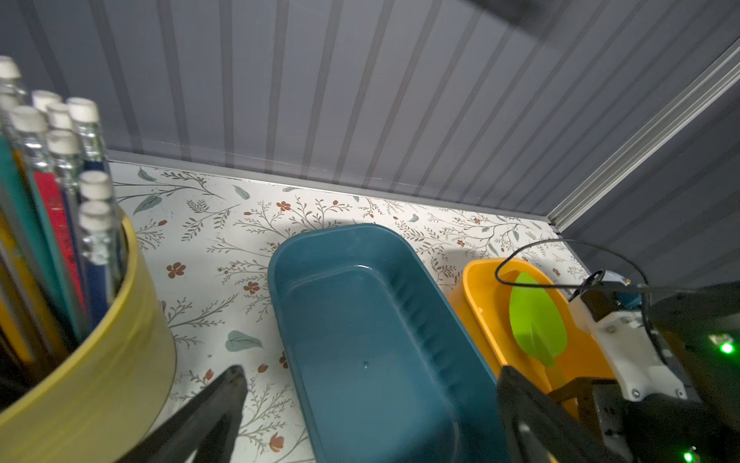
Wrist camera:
* **required lateral move for the yellow box at <88, 412>:** left
